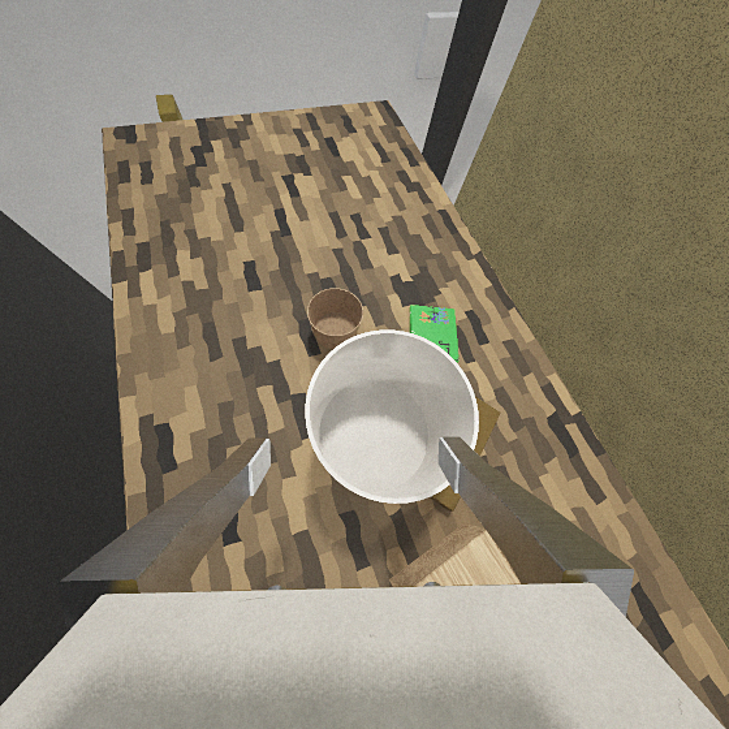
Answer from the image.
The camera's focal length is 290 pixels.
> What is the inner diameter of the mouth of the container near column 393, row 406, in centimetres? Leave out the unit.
12
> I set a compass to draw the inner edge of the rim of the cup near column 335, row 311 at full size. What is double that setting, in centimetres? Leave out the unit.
6
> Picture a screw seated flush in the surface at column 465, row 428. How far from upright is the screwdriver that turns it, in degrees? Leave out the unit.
90
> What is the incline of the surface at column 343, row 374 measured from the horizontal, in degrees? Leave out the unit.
89
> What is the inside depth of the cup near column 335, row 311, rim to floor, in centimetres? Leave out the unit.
4
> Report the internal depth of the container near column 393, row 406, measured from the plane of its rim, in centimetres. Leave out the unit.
11
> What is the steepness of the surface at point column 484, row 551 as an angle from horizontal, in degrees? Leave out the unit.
0
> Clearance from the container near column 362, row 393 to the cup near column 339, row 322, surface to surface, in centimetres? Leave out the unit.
4
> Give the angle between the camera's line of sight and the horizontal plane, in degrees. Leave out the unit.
67
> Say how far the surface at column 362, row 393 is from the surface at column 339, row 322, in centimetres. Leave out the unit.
10
